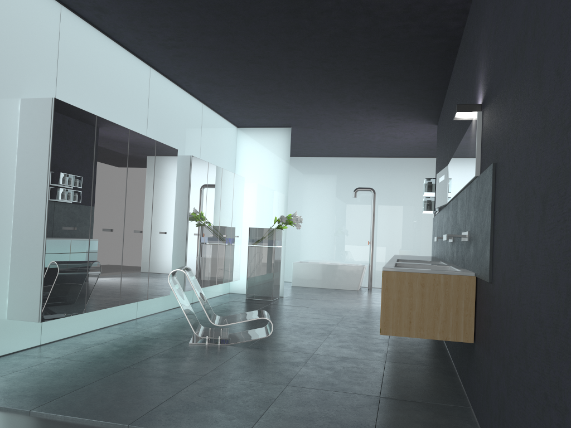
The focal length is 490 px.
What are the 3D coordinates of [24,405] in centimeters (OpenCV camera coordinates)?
(-187, 130, 355)

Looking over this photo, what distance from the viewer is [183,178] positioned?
317 inches

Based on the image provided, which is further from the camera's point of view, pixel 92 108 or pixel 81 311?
pixel 92 108

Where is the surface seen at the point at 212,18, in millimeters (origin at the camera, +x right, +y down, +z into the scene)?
(-840, -2381, 5708)

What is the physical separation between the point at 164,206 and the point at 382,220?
8375 millimetres

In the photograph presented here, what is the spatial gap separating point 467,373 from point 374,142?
28.7 ft

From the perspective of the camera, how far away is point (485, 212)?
11.6ft

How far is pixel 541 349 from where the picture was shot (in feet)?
6.83

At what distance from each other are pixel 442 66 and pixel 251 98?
11.3 feet

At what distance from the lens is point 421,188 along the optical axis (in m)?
14.0

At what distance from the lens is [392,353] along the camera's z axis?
579 centimetres

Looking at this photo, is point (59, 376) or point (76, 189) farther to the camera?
point (76, 189)

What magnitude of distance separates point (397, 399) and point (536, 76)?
279cm

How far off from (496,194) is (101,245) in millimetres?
4329

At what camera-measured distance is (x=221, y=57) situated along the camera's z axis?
6.94 metres

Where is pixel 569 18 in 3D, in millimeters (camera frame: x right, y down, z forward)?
(1080, -788, 1883)

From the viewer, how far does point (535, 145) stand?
2.31 meters

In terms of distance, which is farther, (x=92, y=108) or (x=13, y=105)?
(x=92, y=108)

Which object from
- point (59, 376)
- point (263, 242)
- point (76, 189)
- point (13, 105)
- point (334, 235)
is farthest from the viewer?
point (334, 235)

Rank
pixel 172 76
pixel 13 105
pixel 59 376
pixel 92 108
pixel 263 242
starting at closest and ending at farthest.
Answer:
1. pixel 59 376
2. pixel 13 105
3. pixel 92 108
4. pixel 172 76
5. pixel 263 242

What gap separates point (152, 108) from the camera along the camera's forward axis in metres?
7.53

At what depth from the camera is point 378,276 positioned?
14188mm

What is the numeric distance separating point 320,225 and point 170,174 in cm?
784
